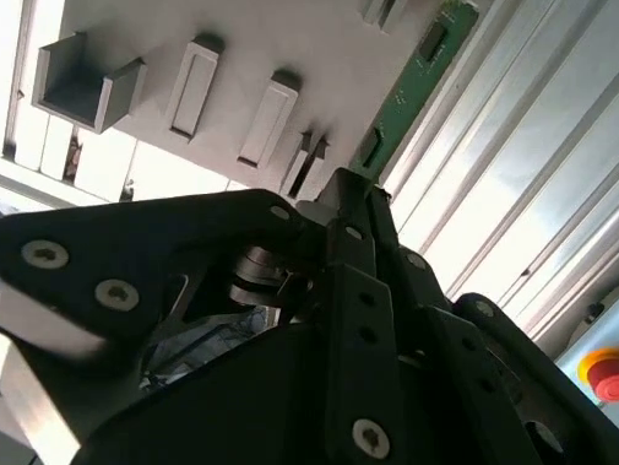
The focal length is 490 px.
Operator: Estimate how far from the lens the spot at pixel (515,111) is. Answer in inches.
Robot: From where the picture was taken, the spot at pixel (515,111) is about 11.2 in away.
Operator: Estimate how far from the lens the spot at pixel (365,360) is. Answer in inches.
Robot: From where the picture was taken, the spot at pixel (365,360) is about 3.1 in away.
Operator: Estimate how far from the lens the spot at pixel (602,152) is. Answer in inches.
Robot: From where the picture was taken, the spot at pixel (602,152) is about 11.5 in away.
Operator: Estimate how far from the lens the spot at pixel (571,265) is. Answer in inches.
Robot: From where the picture was taken, the spot at pixel (571,265) is about 13.3 in away.
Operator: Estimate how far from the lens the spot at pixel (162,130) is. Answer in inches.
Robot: From where the picture was taken, the spot at pixel (162,130) is about 11.7 in away.
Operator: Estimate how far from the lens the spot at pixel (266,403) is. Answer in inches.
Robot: From where the picture was taken, the spot at pixel (266,403) is about 2.8 in away.
